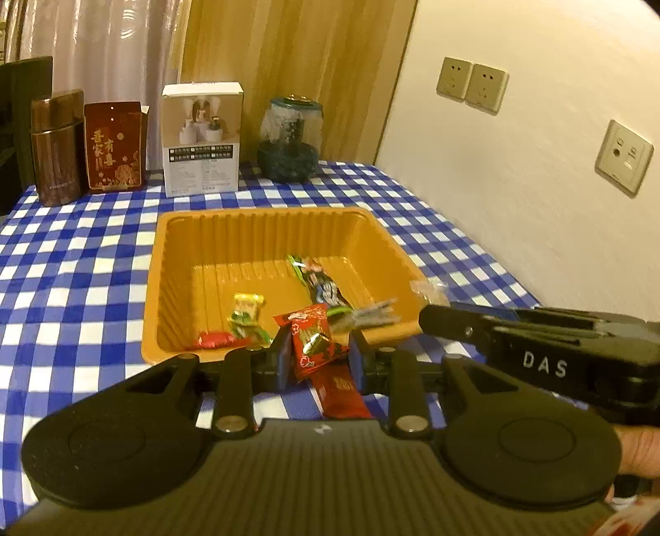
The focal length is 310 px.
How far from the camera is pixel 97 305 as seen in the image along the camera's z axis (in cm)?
26.8

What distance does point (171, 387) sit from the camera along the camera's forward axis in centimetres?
7.1

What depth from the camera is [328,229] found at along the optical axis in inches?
15.81

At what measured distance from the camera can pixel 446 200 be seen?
0.609m

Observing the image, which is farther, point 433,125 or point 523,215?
point 433,125

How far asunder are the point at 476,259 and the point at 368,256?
242 mm

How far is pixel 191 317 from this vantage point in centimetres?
29.4

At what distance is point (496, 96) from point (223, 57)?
52.1 cm

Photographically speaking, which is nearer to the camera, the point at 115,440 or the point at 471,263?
the point at 115,440

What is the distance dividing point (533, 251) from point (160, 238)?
0.553 meters

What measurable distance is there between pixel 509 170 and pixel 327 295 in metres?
0.404

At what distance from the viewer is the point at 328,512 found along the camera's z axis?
1.46 inches

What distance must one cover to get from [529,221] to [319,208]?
14.27 inches

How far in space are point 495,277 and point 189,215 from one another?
0.475 metres

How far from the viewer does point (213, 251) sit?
1.175 ft

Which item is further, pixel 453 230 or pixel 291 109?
pixel 453 230

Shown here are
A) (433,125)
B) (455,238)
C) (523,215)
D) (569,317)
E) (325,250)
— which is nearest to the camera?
(569,317)

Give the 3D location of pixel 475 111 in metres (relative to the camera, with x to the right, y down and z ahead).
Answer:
(0.299, -0.290, 0.497)

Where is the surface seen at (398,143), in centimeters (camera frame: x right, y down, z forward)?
(18.9, -29.2, 71.2)

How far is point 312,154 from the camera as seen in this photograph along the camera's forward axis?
0.571 metres

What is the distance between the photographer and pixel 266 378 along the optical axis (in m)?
0.094

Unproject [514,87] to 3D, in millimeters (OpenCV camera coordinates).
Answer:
(344, -310, 407)

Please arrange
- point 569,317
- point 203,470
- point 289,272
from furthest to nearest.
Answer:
point 289,272 → point 569,317 → point 203,470
